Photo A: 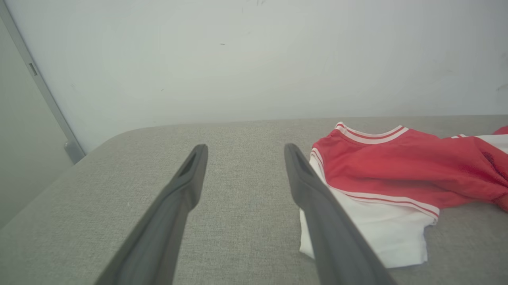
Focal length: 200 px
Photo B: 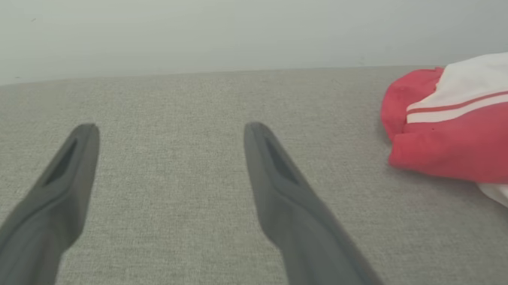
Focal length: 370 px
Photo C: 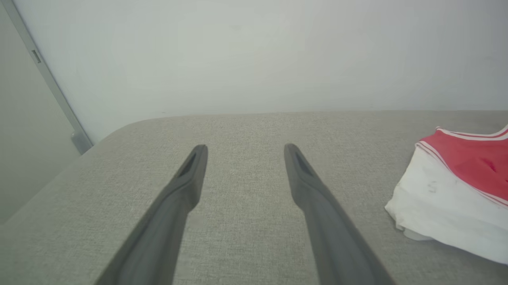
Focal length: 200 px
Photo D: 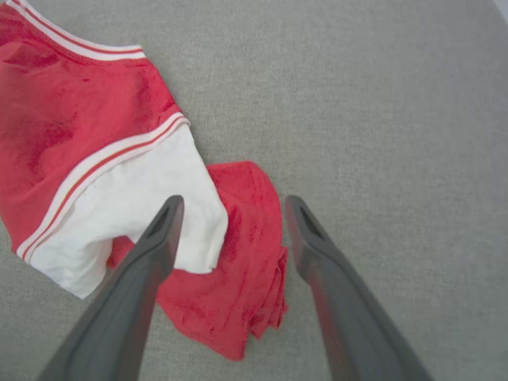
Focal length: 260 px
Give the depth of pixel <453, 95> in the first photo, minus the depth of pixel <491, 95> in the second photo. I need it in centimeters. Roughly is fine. 27
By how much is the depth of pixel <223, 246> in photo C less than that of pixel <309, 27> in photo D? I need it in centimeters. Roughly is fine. 9
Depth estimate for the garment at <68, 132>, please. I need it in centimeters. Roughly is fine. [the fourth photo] 19
